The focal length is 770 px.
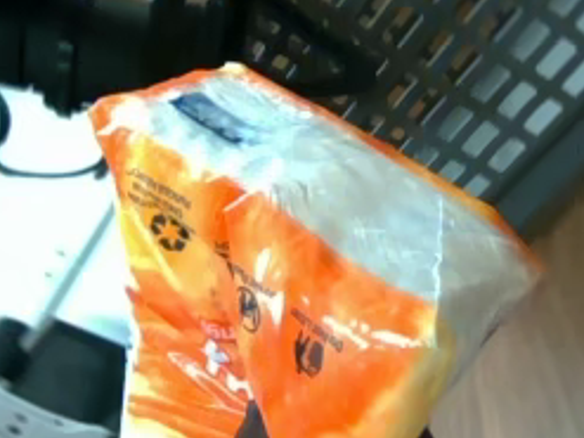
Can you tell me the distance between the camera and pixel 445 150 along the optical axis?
0.508m

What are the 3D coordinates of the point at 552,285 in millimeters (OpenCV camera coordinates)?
(162, 41, 470)

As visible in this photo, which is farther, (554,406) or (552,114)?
(552,114)

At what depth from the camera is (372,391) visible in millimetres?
71

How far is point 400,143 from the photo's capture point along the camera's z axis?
508 millimetres

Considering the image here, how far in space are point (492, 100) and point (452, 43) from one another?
4.9cm

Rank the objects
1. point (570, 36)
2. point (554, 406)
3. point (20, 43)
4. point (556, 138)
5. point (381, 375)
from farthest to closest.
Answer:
point (556, 138) → point (570, 36) → point (554, 406) → point (20, 43) → point (381, 375)

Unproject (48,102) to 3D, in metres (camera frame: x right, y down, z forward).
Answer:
(-0.113, -0.055, 0.363)

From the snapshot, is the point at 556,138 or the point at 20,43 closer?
the point at 20,43

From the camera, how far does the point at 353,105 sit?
49.2 cm

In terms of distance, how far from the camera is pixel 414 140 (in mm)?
506

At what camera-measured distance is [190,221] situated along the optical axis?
0.326ft

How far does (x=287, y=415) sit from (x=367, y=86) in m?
0.418

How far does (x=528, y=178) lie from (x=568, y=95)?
0.218ft

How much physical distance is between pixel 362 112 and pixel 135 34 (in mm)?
186

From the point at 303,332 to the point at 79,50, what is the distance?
0.987 feet

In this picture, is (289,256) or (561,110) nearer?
(289,256)

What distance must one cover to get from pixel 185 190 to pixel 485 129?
0.427 metres

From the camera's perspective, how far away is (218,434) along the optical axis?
11.7 cm

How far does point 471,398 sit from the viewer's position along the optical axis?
48.9 cm

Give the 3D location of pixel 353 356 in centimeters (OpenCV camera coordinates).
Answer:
(0.6, 1.3, 7.2)

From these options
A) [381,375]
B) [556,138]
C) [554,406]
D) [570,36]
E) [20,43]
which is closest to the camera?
[381,375]

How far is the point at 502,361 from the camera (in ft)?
1.574
